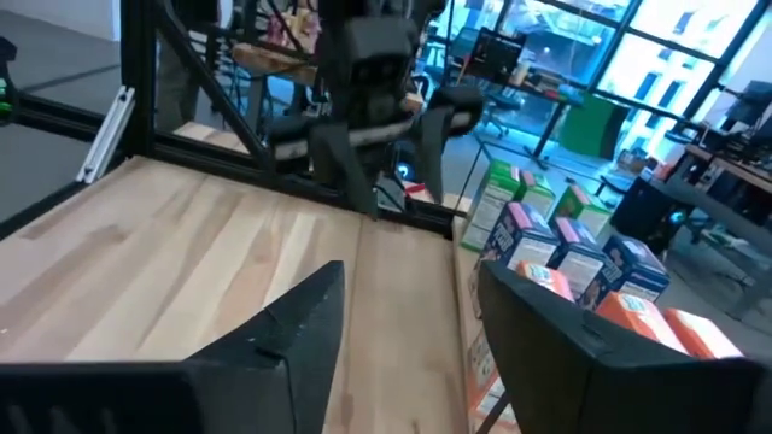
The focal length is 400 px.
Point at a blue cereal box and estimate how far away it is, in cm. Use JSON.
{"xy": [577, 259], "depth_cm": 40.0}
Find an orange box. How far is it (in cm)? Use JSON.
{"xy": [706, 342], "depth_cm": 31.1}
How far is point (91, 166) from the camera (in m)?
0.533
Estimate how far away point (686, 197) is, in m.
2.982
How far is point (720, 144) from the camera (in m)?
3.233
